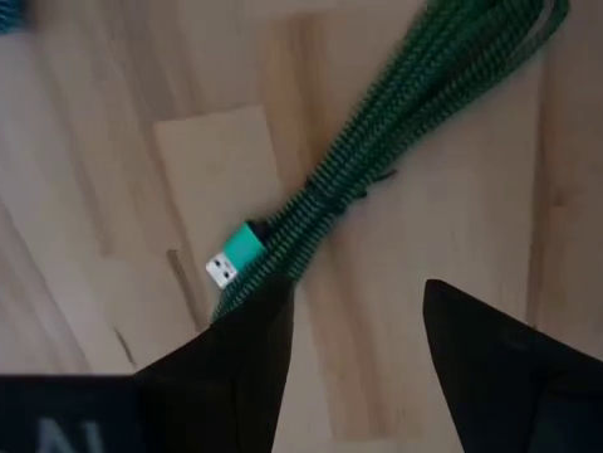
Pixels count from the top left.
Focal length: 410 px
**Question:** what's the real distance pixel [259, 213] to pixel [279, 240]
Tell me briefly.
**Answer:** The Euclidean distance from pixel [259, 213] to pixel [279, 240] measures 1.4 cm.

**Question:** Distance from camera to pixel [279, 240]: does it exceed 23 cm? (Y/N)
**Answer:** N.

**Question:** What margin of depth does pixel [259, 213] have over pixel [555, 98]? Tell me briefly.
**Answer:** Relative to the camera, pixel [259, 213] is deeper than pixel [555, 98] by 3.1 cm.

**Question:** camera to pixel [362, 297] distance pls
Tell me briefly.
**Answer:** Relative to the camera, pixel [362, 297] sits at a depth of 17.3 cm.

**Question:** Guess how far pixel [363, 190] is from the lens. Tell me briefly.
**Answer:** Pixel [363, 190] has a depth from the camera of 14.8 cm.

